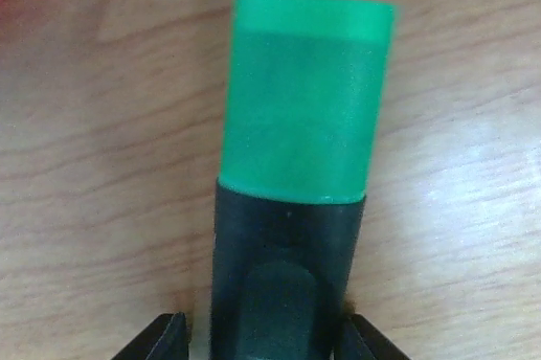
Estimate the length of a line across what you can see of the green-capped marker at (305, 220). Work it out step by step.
Real size ≈ 2.7 cm
Edges: (215, 212), (359, 226)
Size in pixels = sqrt((359 - 215)^2 + (226 - 212)^2) = 145 px
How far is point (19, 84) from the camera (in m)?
0.081
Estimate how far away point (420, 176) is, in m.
0.083
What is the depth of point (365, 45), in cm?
6.2
